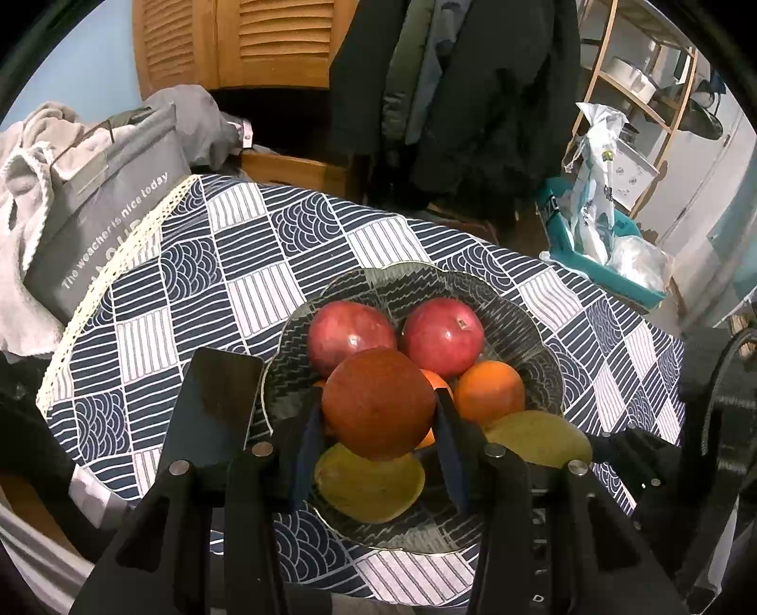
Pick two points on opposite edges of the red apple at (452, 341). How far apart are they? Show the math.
Actual size ≈ 6.5 cm
Endpoints: (409, 316), (477, 356)
Size in pixels = √((477 - 409)² + (356 - 316)²) = 79 px
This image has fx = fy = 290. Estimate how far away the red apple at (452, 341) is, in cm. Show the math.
Distance = focal length × actual size / size in pixels = 290 × 6.5 / 79 = 23.9 cm
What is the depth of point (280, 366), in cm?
20.8
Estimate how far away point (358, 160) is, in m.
0.65
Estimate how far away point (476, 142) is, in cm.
42.5
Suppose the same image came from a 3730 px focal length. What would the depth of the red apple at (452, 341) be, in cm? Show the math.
Distance = focal length × actual size / size in pixels = 3730 × 6.5 / 79 = 306.9 cm
